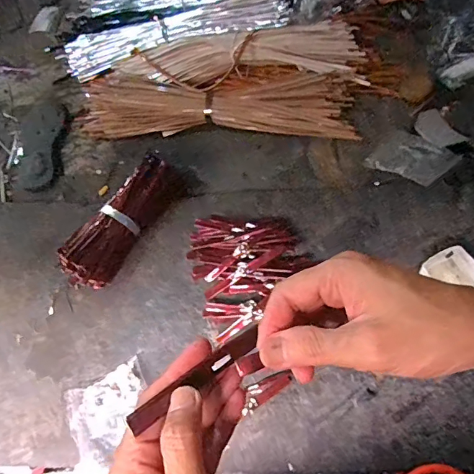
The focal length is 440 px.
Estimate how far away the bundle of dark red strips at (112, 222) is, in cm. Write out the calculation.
Opposite edges: (174, 170), (70, 280)
True size: about 26.4 cm
Size in pixels = sqrt((174 - 70)^2 + (280 - 170)^2) = 151 px
Distance = focal length * true size / size in pixels = 440 * 26.4 / 151 = 76.9 cm
